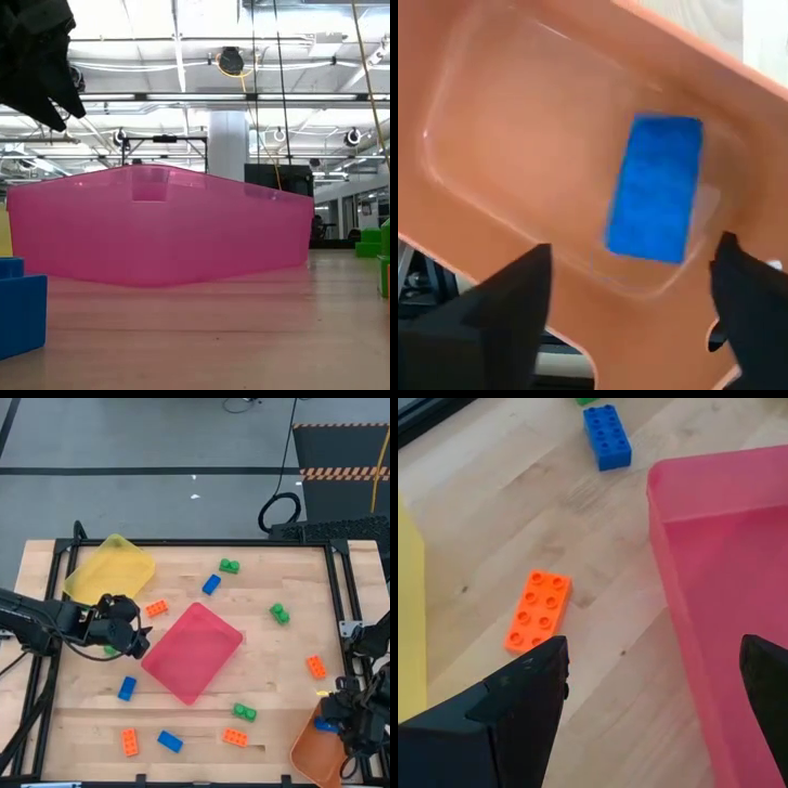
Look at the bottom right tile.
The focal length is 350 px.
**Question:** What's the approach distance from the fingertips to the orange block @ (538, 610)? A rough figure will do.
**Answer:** Around 5 in forward.

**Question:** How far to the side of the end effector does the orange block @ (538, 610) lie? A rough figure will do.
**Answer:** Just about 3 in to the left.

